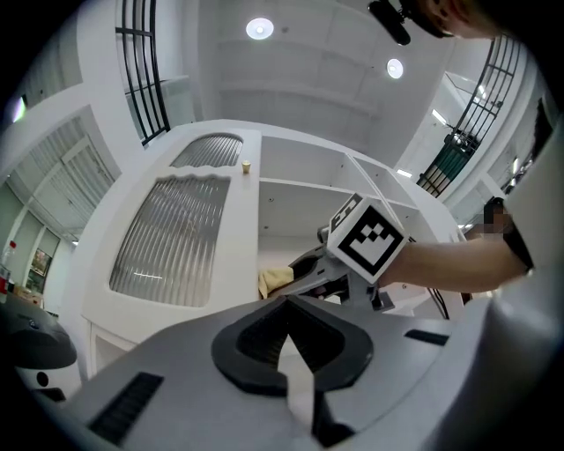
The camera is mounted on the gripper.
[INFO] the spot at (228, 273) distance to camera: 0.154 m
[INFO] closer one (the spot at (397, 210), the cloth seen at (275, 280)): the cloth seen at (275, 280)
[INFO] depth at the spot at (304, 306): 0.085 m
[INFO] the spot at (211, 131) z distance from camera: 0.391 m
